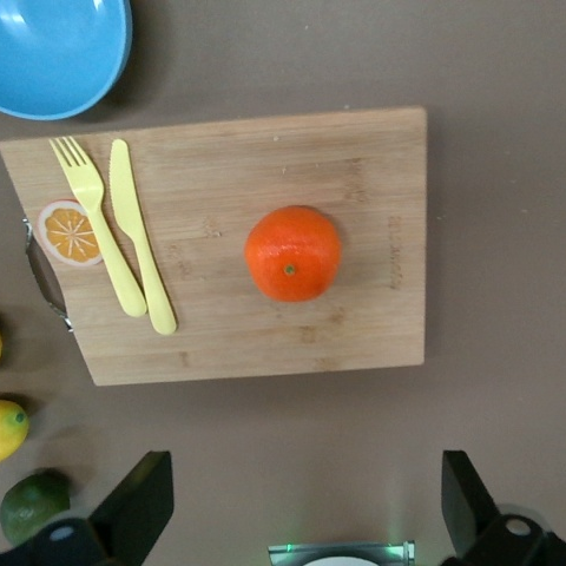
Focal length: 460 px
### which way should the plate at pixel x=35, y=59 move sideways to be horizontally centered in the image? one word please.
Right

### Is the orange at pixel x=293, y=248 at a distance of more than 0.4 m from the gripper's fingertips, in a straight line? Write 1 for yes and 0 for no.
0

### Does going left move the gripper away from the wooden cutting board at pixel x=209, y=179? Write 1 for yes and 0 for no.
0

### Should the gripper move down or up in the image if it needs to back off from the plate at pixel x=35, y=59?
Down

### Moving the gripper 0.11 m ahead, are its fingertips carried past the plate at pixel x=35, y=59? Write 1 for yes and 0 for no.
0

